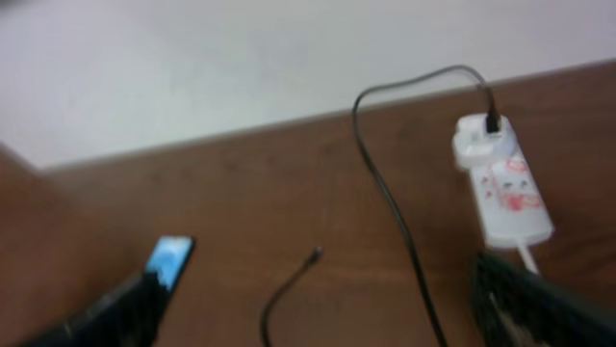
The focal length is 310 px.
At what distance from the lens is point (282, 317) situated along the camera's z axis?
1.247 ft

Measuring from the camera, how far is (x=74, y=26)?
562 millimetres

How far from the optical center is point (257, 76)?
1.937 ft

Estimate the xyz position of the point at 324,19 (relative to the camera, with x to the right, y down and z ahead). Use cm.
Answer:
(3.1, -24.3, 49.8)

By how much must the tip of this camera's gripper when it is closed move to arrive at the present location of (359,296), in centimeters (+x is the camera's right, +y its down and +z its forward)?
(6.4, 11.1, 27.2)

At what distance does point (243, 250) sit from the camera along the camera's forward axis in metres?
0.47

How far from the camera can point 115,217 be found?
63.0 centimetres

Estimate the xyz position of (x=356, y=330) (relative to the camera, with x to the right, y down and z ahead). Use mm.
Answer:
(57, 174, 343)

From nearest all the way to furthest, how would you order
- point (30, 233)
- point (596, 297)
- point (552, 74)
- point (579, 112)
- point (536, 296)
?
1. point (536, 296)
2. point (596, 297)
3. point (579, 112)
4. point (552, 74)
5. point (30, 233)

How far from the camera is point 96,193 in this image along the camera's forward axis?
2.336 ft

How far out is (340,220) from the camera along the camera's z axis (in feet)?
1.47

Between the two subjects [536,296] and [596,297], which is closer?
[536,296]

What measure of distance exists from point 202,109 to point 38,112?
427 mm

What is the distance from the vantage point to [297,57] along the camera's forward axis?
552mm

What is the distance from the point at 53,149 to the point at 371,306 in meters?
0.92

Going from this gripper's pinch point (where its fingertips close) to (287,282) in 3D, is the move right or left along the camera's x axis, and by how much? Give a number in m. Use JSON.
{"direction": "left", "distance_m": 0.023}

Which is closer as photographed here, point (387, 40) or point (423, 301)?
point (423, 301)

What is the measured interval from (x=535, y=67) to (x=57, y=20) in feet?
2.74

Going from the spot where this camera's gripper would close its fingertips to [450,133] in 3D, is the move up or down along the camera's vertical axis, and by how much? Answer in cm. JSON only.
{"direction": "up", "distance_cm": 9.5}

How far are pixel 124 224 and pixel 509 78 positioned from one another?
2.465ft

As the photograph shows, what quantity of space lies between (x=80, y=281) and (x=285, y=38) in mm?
549

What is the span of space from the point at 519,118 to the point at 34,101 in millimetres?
982

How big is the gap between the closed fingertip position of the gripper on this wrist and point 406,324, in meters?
0.29

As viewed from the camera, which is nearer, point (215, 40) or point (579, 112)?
point (579, 112)

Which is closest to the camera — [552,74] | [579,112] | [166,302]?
[166,302]

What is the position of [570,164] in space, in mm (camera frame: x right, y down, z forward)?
(335, -10, 391)

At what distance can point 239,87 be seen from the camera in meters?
0.61
